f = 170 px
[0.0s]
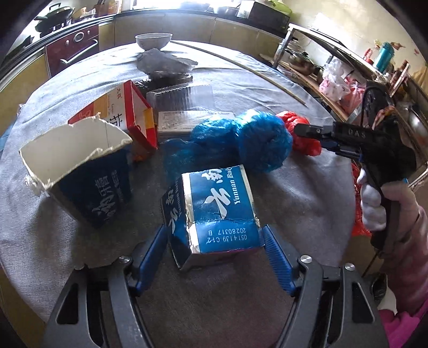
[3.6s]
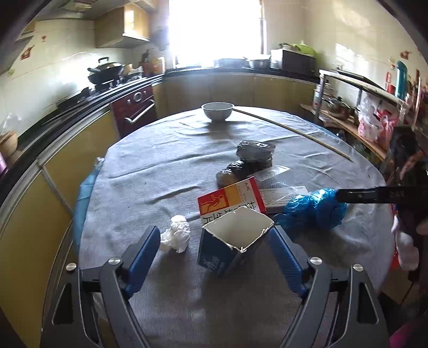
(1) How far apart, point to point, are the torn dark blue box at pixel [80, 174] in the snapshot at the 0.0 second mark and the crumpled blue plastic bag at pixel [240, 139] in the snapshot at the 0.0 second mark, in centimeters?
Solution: 12.4 centimetres
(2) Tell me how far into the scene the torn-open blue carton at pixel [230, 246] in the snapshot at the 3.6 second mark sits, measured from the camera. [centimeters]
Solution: 12.9 centimetres
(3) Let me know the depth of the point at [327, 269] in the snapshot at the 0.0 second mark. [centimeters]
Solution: 6.3 centimetres
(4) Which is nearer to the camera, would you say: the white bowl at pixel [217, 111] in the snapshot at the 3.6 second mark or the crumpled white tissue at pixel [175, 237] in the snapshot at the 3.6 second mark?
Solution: the crumpled white tissue
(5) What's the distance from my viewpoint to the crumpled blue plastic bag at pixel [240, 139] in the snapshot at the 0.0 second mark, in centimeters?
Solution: 14.0 centimetres
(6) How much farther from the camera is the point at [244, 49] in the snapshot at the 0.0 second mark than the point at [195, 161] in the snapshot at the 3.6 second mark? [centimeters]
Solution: 75.6 centimetres
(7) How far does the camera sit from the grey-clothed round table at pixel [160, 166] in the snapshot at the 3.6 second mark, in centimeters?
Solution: 37.6 centimetres
